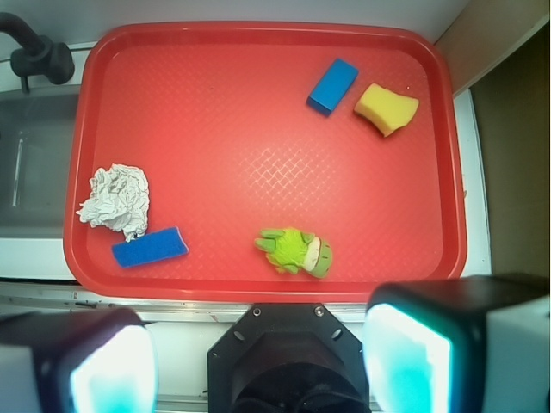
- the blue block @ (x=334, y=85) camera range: 31.7 cm
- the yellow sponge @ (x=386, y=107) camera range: 31.1 cm
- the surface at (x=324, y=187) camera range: 31.7 cm
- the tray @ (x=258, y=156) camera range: 31.9 cm
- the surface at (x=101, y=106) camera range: 32.2 cm
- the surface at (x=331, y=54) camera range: 33.7 cm
